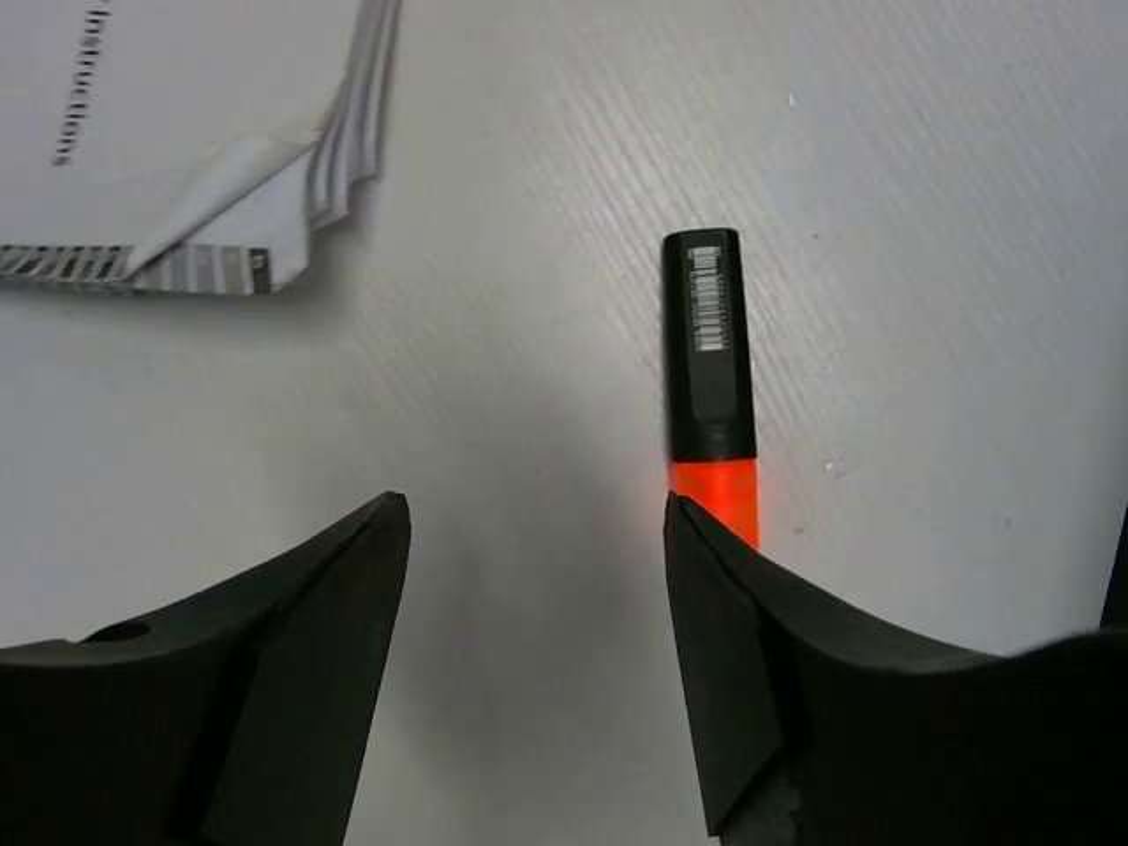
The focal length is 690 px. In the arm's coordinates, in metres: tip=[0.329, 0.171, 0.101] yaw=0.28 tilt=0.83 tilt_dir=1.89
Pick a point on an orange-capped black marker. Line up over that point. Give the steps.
Orange-capped black marker: pixel (714, 379)
Where the gripper would land: (558, 466)
Offset right in the picture ≈ 0.049 m
Offset up in the picture ≈ 0.030 m
Picture right, in the arm's axes = (cos(yaw), sin(yaw)) = (cos(0.28), sin(0.28)) = (0.961, 0.276)
Picture up, in the arm's axes = (-sin(yaw), cos(yaw)) = (-0.276, 0.961)
Move = offset right × picture right + offset up × picture up = 0.049 × (0.961, 0.276) + 0.030 × (-0.276, 0.961) = (0.039, 0.042) m
New position = tip + move = (0.329, 0.171) + (0.039, 0.042) = (0.368, 0.213) m
Length of the move = √(0.039² + 0.042²) = 0.057 m
Lined up before the move (within 0.02 m)? 0.057 ≥ 0.02, so no
